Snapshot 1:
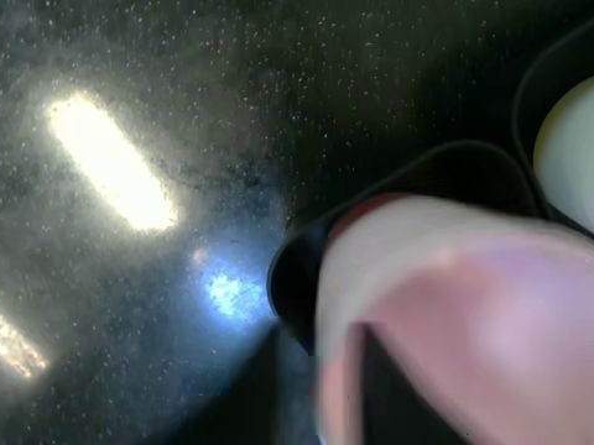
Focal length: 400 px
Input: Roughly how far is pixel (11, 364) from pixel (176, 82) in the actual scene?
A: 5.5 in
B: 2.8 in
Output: A
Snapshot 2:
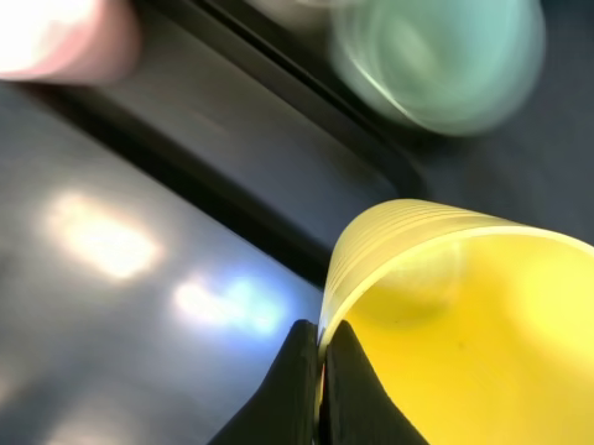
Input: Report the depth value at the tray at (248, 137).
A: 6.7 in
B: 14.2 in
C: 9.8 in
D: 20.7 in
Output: C
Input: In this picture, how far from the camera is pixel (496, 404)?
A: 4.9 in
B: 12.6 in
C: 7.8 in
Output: A
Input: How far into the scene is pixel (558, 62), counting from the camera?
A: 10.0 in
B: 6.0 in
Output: A
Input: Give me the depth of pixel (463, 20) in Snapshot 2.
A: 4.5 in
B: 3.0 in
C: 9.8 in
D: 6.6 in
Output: C
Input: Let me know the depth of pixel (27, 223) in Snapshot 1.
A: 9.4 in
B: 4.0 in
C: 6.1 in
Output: C
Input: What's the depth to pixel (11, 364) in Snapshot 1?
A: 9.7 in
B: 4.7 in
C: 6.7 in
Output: C
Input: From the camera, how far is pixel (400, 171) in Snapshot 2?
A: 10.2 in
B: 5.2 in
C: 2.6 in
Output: A
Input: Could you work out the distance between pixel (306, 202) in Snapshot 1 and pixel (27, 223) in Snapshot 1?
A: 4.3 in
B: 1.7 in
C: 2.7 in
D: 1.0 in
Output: A
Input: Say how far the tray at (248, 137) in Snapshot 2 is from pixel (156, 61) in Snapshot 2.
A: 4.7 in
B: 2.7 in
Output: B
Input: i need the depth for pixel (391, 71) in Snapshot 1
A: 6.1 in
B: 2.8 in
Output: A
